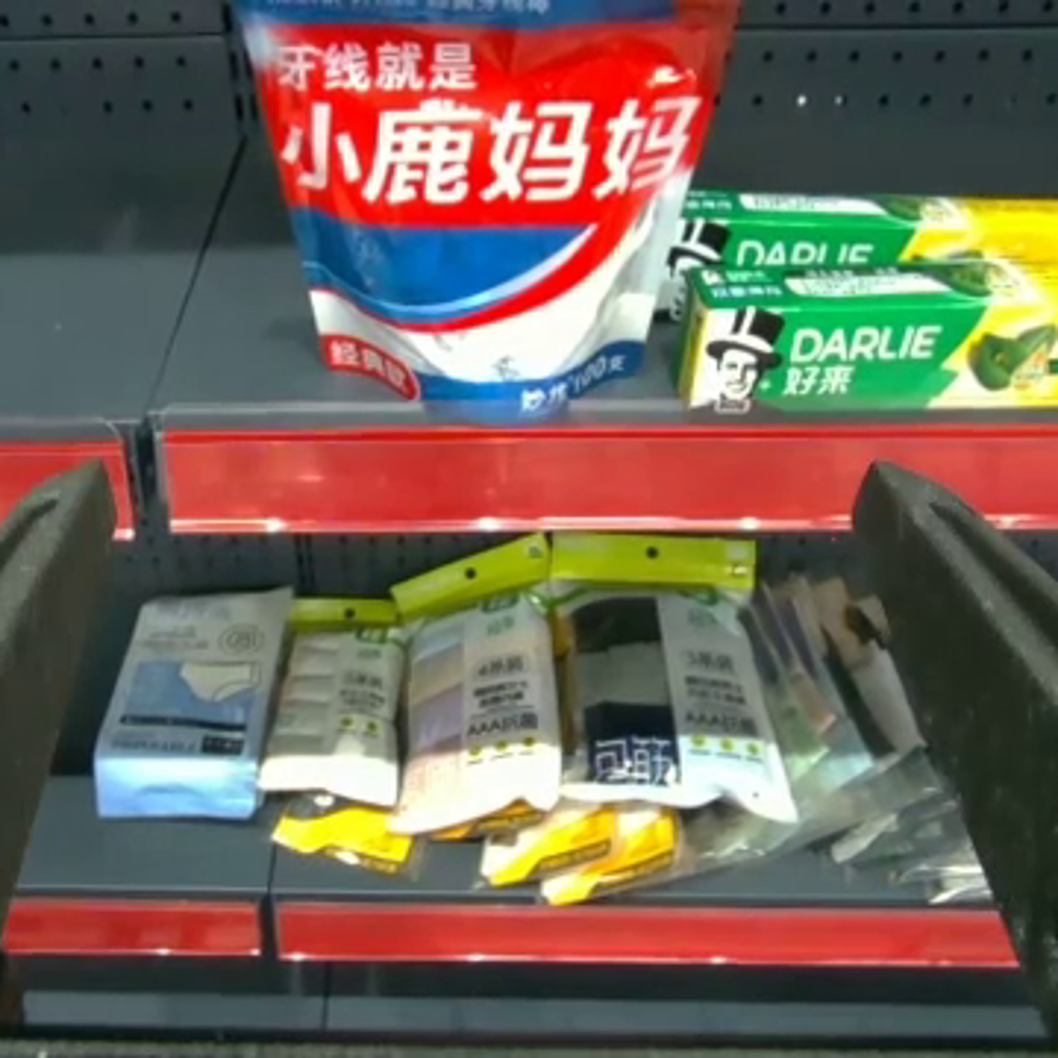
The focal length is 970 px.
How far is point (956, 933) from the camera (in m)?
0.69
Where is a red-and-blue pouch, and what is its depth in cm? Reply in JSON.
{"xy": [480, 192], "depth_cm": 30.2}
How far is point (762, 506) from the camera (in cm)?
36.5
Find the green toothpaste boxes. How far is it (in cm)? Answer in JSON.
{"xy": [912, 295], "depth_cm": 33.8}
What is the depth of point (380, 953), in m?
0.69
